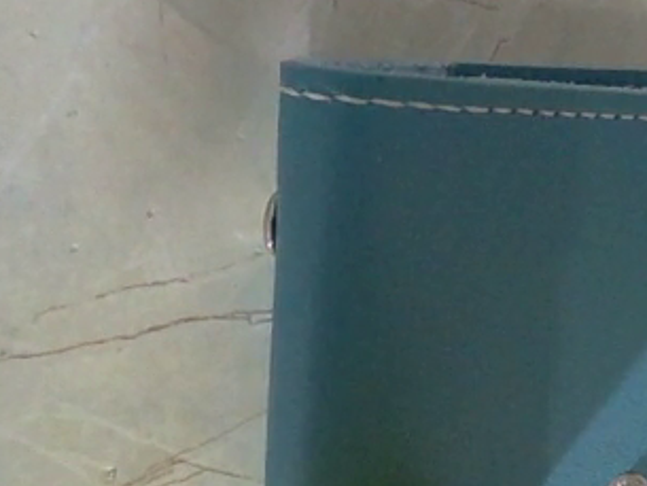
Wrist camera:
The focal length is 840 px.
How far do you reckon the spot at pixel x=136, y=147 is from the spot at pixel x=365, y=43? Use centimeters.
approx. 2.6 cm

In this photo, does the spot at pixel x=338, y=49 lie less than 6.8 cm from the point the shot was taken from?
no

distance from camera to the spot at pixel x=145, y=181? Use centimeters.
approx. 7.8 cm

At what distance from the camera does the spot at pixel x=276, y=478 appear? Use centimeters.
approx. 8.4 cm

